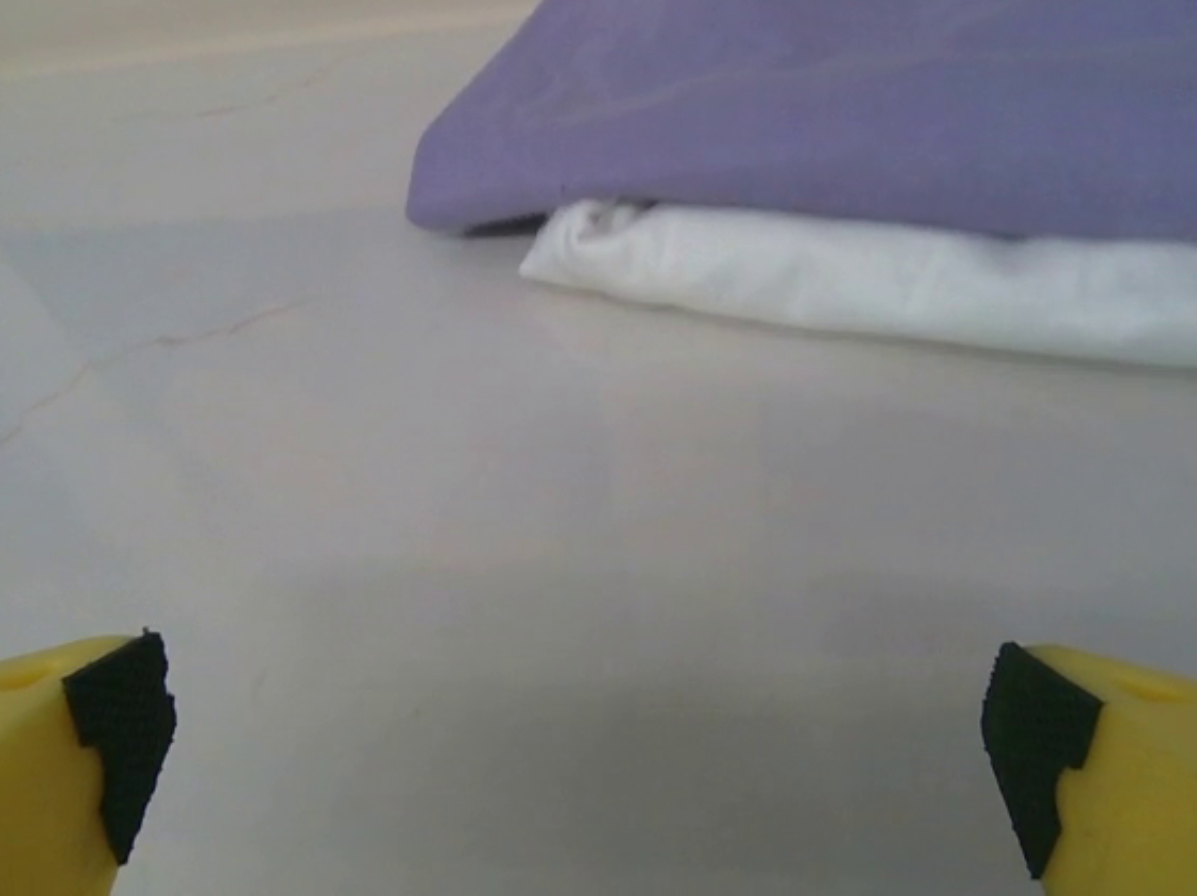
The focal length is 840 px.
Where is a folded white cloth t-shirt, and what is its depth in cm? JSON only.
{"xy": [846, 279], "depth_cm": 21.7}
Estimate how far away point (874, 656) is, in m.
0.16
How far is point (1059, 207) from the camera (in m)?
0.20
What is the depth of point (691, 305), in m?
0.23
